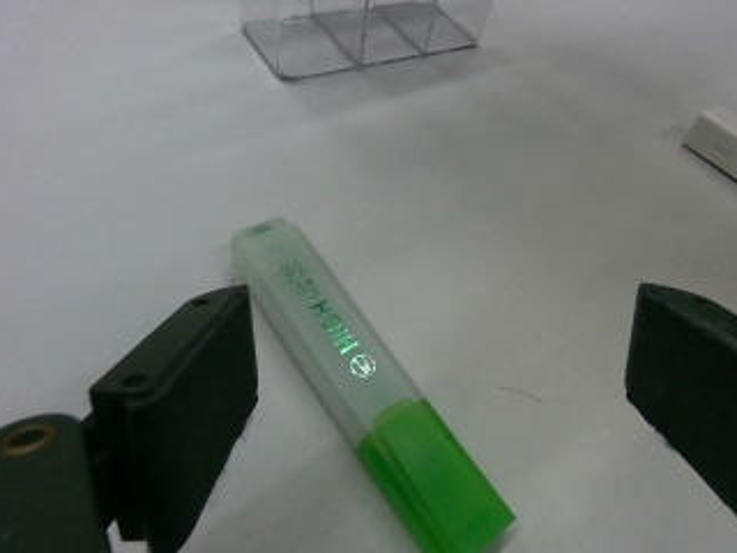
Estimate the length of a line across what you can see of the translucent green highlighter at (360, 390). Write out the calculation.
Real size ~ 2.4 cm
Edges: (331, 412), (398, 363)
Apparent size = sqrt((398 - 331)**2 + (412 - 363)**2) = 83 px
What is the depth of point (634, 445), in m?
0.158
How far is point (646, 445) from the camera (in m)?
0.159
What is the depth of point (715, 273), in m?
0.213
